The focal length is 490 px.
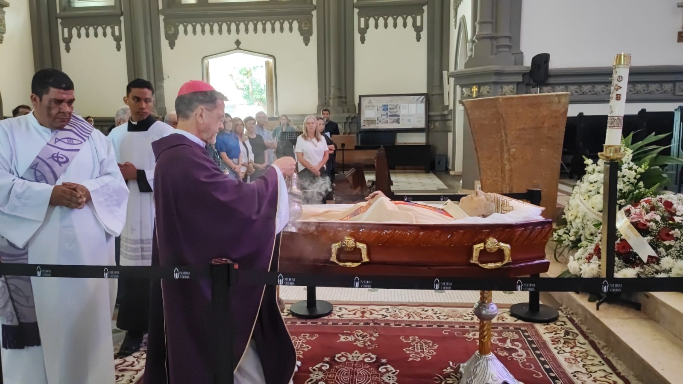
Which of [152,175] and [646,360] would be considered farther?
[152,175]

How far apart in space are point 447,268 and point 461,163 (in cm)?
985

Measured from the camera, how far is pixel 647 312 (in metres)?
2.98

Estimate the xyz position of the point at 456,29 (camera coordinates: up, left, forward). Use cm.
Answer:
(397, -281, 1191)

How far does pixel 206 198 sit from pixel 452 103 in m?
11.0

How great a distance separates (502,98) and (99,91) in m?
13.6

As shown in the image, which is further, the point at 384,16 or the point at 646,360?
the point at 384,16

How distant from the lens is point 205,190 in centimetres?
191

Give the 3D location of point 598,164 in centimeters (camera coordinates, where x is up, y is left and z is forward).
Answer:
(21, -198, 375)

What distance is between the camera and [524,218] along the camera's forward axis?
239 centimetres

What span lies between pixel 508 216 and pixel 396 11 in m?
12.6

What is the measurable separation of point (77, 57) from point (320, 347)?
1456 centimetres

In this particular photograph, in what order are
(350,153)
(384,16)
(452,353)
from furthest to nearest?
(384,16) → (350,153) → (452,353)

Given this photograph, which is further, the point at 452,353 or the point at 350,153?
the point at 350,153

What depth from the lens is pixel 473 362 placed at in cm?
247

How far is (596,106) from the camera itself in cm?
651

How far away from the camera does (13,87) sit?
40.4 ft

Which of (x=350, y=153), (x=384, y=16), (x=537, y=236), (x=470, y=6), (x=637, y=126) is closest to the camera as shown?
(x=537, y=236)

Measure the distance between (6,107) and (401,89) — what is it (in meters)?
10.2

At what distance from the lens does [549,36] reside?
6297 mm

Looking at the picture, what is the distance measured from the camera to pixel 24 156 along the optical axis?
7.58ft

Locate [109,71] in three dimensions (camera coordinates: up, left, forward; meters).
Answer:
(3.56, 6.83, 14.32)

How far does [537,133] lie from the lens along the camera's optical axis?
13.6 feet
